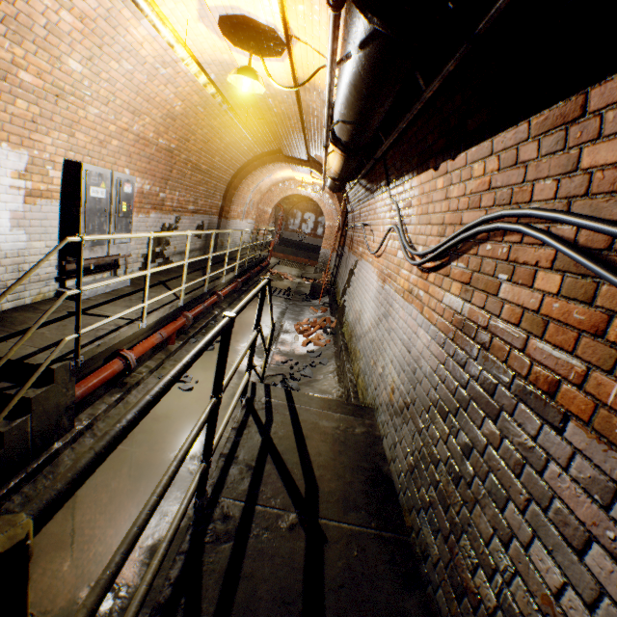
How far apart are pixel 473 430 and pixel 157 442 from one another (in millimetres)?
3452

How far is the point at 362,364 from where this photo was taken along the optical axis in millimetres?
4457

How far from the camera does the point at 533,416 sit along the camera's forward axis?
48.8 inches

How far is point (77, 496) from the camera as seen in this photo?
2.81m

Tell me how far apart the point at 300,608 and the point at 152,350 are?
4511 millimetres

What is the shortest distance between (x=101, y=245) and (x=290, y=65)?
12.5ft

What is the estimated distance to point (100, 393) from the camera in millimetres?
3961

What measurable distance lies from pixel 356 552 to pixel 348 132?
9.85 ft

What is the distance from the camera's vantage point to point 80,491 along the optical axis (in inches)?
113

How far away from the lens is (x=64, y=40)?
3.22m

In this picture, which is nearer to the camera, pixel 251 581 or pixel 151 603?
pixel 251 581

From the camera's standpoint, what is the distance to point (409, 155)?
3.14 m

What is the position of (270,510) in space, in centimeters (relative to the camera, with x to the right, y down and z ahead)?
(-25, 131, 201)

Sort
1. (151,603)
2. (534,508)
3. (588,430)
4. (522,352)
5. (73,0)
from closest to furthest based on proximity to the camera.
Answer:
(588,430), (534,508), (522,352), (151,603), (73,0)

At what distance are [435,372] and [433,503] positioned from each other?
80 cm

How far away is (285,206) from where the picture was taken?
100.0 feet

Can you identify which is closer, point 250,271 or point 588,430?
point 588,430

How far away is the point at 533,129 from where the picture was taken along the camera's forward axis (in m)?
1.38

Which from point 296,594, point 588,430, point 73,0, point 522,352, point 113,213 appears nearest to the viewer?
point 588,430

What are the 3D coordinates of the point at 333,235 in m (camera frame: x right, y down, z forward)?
(1.34, -3.98, 16.86)

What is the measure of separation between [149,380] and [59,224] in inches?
100

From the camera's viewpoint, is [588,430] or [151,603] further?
[151,603]

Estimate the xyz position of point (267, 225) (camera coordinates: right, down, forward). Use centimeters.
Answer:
(-227, -462, 1708)
